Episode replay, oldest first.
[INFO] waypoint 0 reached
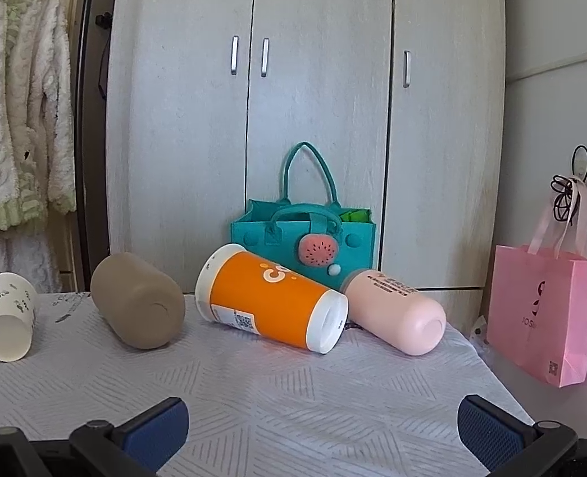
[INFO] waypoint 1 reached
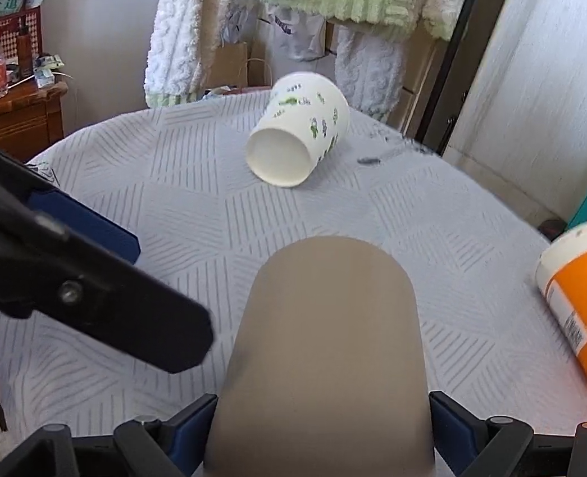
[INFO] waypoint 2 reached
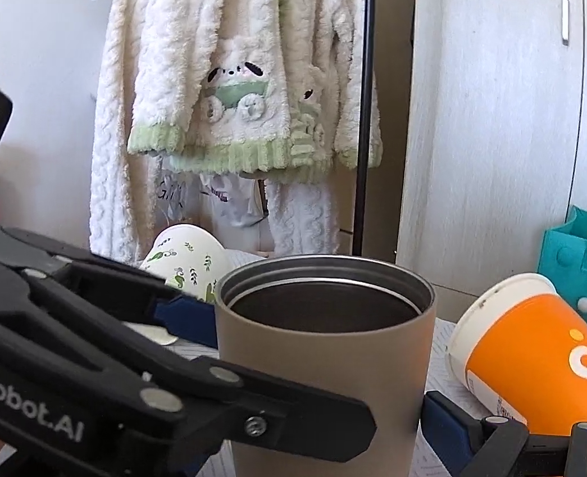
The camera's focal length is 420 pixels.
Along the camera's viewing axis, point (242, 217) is 53.1 in out.
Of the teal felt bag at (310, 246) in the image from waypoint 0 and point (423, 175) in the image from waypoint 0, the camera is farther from point (423, 175) in the image from waypoint 0.
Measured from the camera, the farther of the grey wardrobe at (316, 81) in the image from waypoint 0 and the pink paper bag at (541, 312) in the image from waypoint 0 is the grey wardrobe.
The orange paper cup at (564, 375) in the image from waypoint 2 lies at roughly 6.3 in from the camera.
